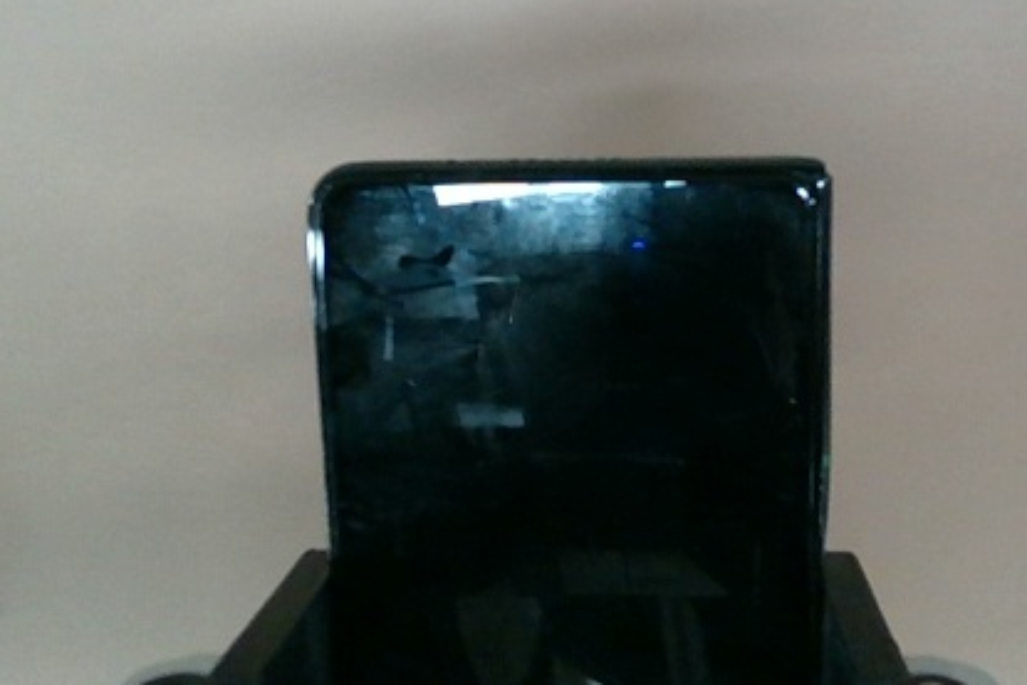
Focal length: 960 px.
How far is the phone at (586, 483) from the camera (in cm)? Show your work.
Physical size ≈ 6.8 cm
Endpoints: (327, 483), (825, 483)
Size in pixels = 825 − 327 = 498 px
Distance = focal length × physical size ÷ size in pixels = 960 × 6.8 ÷ 498 = 13.1 cm
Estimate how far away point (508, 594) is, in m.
0.131
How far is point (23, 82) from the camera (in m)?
0.294
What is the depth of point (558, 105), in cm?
30.1
